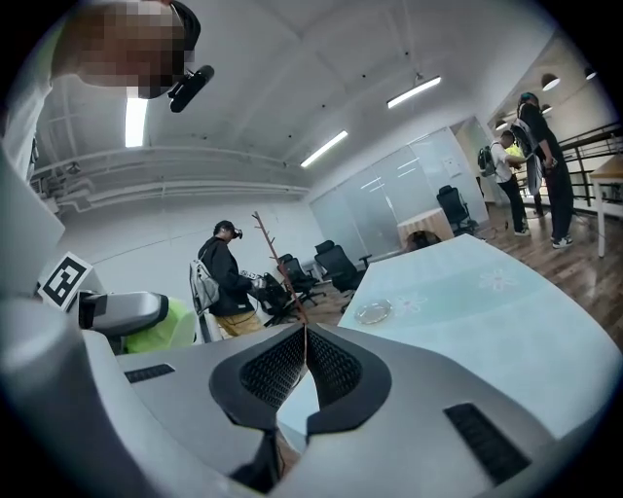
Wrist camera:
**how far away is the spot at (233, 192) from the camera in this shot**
Close to 96.9 inches.

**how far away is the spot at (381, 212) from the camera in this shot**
Close to 134.5 inches.

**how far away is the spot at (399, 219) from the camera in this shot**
Close to 126.3 inches.

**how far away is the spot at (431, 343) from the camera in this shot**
Close to 10.9 inches.

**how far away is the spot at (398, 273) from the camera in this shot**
Close to 30.4 inches.

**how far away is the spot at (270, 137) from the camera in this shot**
Close to 108.7 inches.

